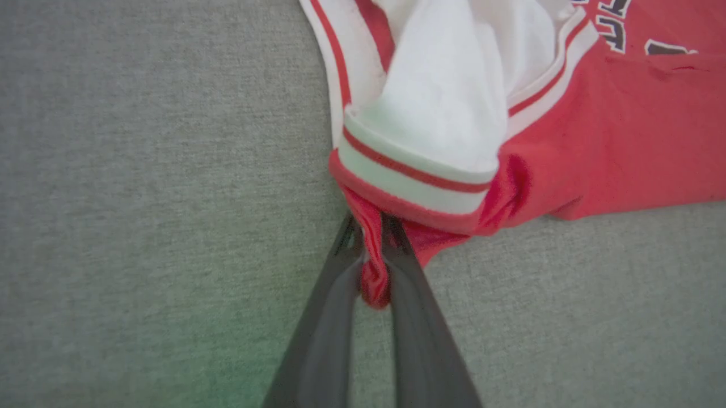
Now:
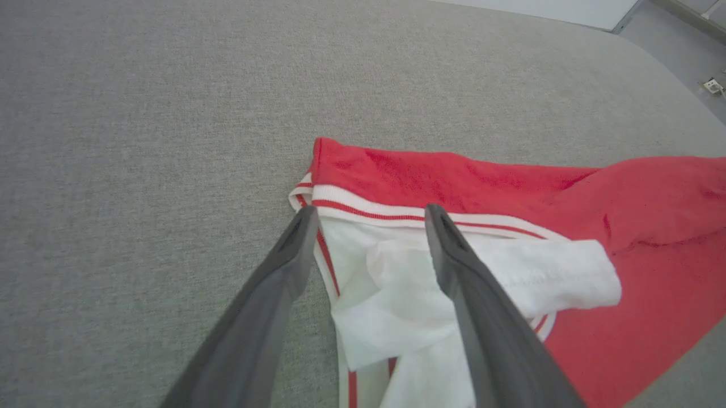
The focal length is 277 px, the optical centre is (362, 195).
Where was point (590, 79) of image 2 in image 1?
out of view
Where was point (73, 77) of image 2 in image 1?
out of view
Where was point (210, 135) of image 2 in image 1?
[116, 38]
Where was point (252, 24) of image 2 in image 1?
out of view
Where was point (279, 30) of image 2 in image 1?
out of view
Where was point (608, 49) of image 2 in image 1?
out of view
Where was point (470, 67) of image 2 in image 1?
out of view
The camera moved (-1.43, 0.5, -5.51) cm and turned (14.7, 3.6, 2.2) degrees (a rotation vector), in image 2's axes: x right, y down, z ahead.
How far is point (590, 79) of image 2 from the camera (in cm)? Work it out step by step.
Match in image 1: out of view, so can't triangulate
Depth by eye ≈ 30.5 cm
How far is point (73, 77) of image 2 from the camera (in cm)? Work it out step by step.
Match in image 1: out of view, so can't triangulate
Depth by eye ≈ 16.5 cm
